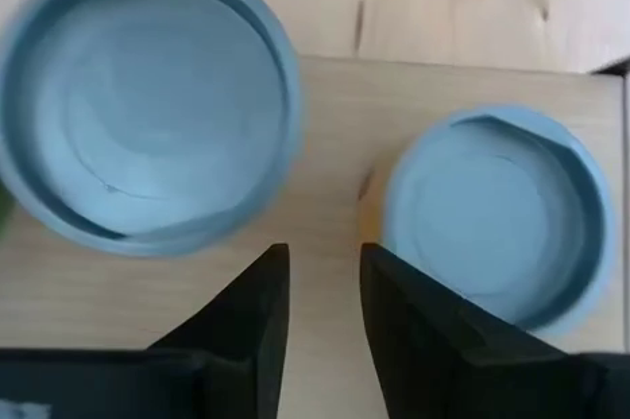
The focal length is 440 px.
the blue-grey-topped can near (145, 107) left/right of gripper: left
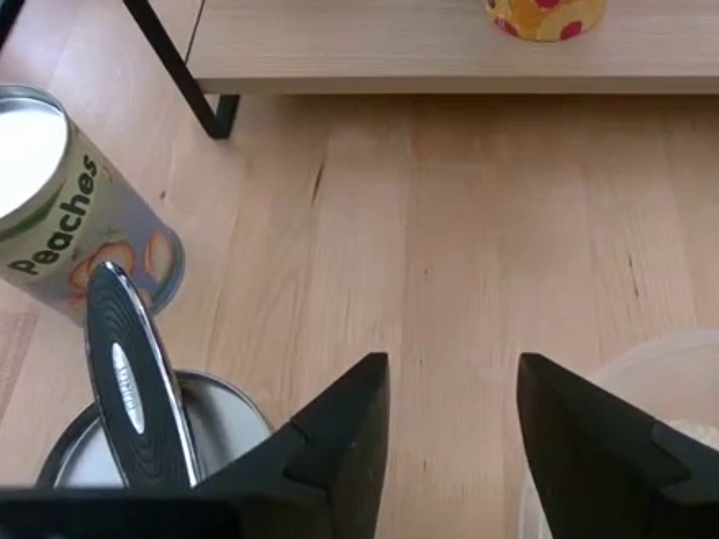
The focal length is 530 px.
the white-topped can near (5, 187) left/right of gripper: left
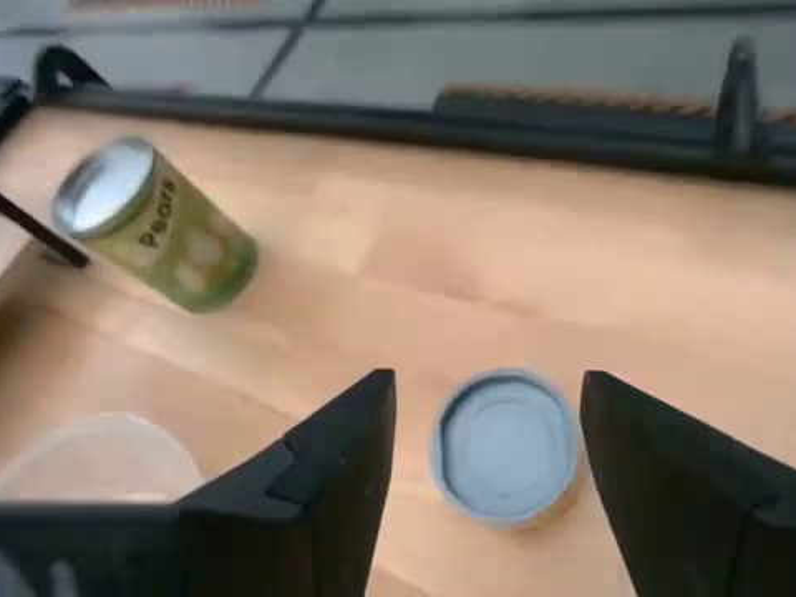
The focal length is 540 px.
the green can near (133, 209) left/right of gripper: left
